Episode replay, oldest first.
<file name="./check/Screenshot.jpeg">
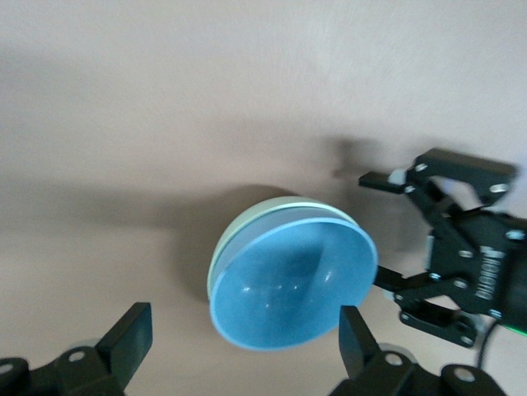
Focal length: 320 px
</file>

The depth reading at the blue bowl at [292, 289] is 30.5 cm.
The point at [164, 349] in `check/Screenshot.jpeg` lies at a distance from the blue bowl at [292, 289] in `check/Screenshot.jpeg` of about 14.8 cm.
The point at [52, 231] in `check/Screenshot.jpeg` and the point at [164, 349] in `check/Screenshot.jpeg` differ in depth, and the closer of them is the point at [52, 231] in `check/Screenshot.jpeg`.
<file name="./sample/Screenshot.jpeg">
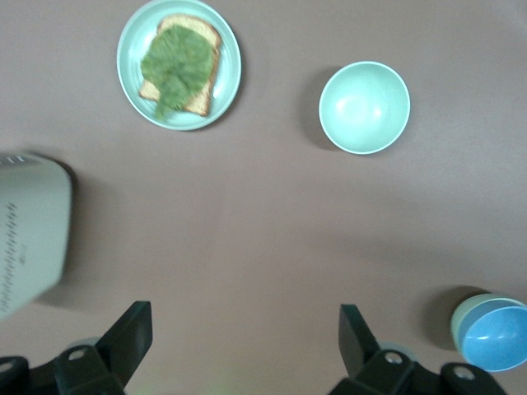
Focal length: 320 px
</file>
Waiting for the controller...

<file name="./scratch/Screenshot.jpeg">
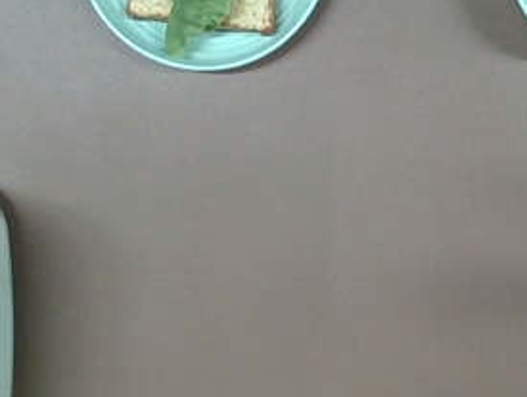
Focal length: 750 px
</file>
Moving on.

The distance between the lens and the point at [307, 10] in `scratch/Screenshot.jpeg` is 57.1 cm.
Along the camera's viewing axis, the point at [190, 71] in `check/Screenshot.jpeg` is 22.9 cm out.
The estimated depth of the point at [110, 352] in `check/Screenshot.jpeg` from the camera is 11.5 cm.
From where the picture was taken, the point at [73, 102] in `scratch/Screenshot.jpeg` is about 63.2 cm away.
